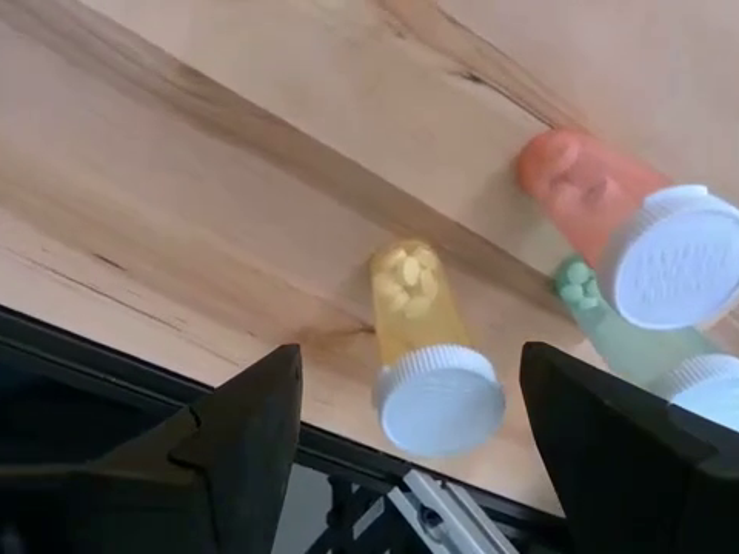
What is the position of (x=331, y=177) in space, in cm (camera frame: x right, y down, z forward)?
(-1.1, -2.8, 14.2)

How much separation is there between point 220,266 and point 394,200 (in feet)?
0.19

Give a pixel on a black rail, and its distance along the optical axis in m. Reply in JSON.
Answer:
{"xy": [56, 354], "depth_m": 0.167}

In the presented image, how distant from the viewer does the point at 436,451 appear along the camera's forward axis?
0.11m

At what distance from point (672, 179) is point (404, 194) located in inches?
3.17

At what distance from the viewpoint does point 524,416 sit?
19.7 centimetres

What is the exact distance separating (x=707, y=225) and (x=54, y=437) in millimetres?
217

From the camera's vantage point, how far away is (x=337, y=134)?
13.6 centimetres

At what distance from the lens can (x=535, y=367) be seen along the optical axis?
0.10 meters

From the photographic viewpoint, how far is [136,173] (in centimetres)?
13.8

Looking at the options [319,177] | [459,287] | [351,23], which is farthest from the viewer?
[459,287]

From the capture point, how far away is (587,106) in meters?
0.14

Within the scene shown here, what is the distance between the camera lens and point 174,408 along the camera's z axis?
18.1cm

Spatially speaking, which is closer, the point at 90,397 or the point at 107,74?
the point at 107,74

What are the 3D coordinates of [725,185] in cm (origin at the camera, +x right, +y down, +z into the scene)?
(10.8, -2.8, 14.9)

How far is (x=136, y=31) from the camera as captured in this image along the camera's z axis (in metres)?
0.12

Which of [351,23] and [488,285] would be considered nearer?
[351,23]

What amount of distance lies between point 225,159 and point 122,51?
0.04m
